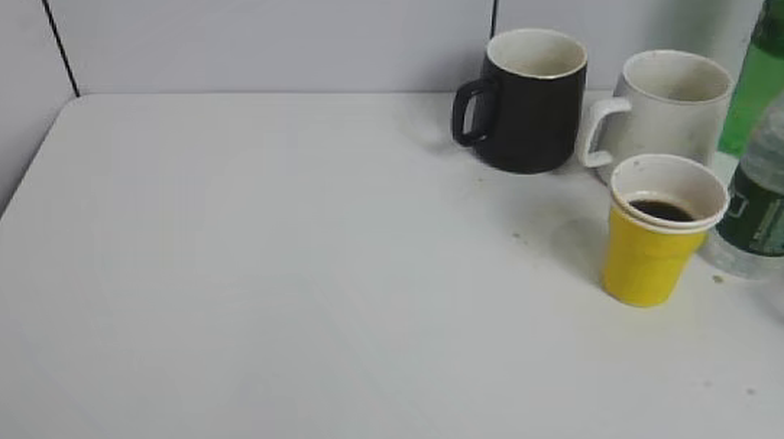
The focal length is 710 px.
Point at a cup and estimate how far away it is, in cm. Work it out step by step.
Location: (660, 228)
Edge pixels: (660, 303), (670, 155)
Size in the image = sqrt((670 - 660)^2 + (303 - 155)^2) = 148 px
Actual size: about 10.0 cm
Depth = focal length * actual size / size in the image = 710 * 10.0 / 148 = 48.0 cm
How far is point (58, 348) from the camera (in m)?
0.462
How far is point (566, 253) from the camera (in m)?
0.535
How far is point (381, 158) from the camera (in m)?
0.616
